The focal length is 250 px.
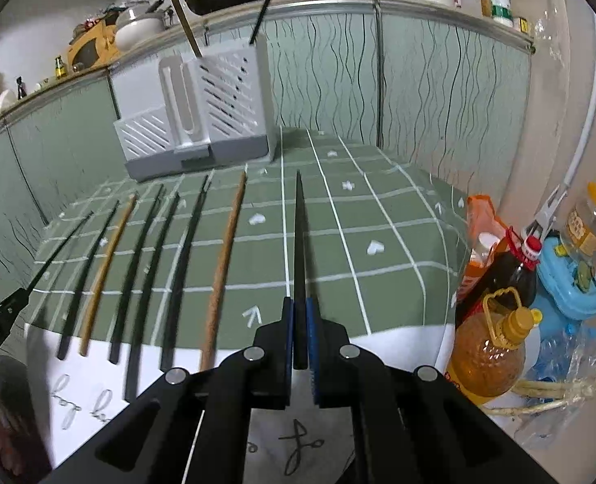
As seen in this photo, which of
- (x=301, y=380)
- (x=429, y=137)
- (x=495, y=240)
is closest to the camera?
(x=301, y=380)

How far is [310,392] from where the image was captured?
119 mm

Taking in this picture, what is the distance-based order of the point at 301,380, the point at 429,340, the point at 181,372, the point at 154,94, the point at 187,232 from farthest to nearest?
the point at 154,94 → the point at 187,232 → the point at 429,340 → the point at 301,380 → the point at 181,372

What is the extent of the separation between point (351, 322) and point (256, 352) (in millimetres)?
87

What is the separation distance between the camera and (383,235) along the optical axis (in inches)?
8.15

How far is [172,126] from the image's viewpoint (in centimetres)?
29.2

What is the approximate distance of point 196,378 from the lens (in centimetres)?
7.0

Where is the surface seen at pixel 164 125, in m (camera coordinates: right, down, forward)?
(-0.187, -0.165, 0.287)

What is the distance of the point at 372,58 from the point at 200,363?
2.145 ft

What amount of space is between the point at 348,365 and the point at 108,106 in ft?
3.46

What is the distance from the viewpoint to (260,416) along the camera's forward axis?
10.8 cm

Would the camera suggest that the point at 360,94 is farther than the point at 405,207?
Yes

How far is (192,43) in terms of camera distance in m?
0.21

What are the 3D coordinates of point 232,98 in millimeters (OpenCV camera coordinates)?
(-82, -180, 270)

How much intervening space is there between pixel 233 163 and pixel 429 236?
265 millimetres

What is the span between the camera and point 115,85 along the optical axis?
9.89 inches

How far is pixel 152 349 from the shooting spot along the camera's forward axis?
0.457 feet

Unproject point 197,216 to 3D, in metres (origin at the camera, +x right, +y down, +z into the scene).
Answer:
(-0.104, -0.026, 0.245)

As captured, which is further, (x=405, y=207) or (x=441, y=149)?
(x=441, y=149)

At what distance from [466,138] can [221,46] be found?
0.61 meters

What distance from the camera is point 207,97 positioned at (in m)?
0.27

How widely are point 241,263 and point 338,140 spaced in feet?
0.94

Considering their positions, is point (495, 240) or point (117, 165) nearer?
point (495, 240)
